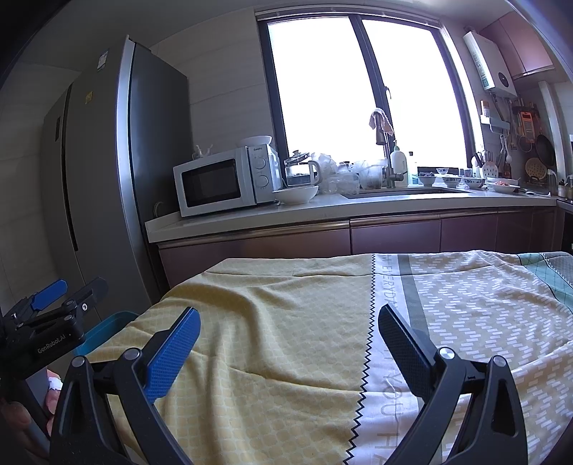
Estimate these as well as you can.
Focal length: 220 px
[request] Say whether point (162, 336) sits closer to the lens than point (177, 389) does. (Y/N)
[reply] Y
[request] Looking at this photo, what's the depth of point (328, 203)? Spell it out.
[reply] seven hundred twenty-four millimetres
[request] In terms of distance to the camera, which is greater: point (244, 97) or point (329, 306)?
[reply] point (244, 97)
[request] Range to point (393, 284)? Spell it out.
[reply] three hundred twenty-four millimetres
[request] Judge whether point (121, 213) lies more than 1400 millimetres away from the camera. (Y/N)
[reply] N
